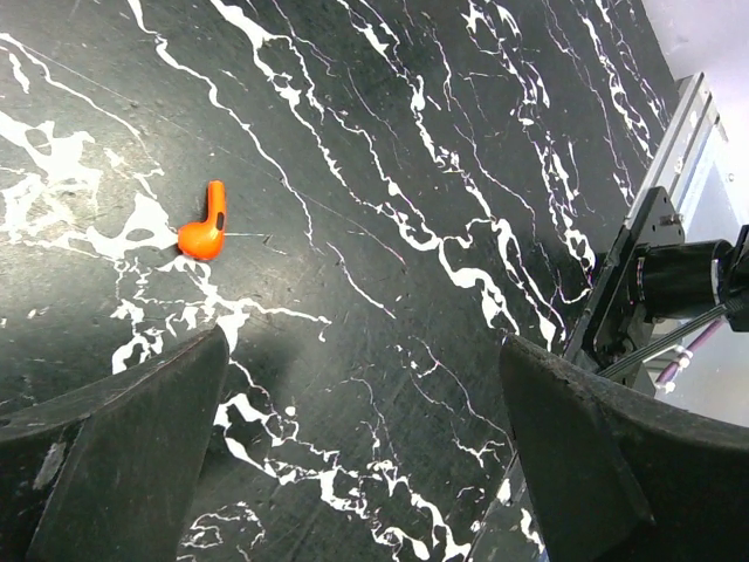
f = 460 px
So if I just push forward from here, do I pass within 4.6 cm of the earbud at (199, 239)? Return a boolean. False
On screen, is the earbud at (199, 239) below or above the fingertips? Above
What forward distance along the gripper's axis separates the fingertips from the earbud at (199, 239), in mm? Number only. 41
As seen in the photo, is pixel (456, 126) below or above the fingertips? Above
